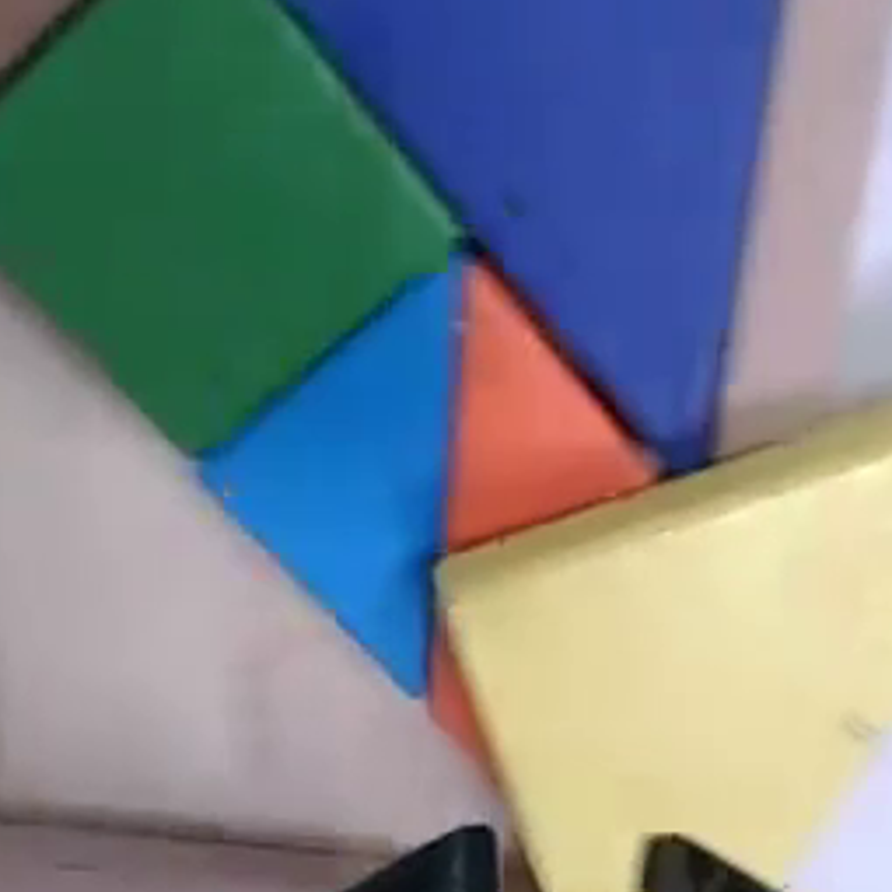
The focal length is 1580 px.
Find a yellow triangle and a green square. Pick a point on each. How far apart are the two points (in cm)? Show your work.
Yellow triangle: at (687, 655), depth ≈ 16.8 cm
Green square: at (176, 176), depth ≈ 14.7 cm
Difference in the image plane ≈ 6.6 cm
Depth difference = 16.8 − 14.7 = 2.1 cm
Straight-line distance = √(difference in the image plane² + depth difference²) = √(6.6² + 2.1²) = 6.9 cm
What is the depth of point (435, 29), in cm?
14.1
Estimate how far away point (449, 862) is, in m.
0.125
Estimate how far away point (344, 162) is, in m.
0.146
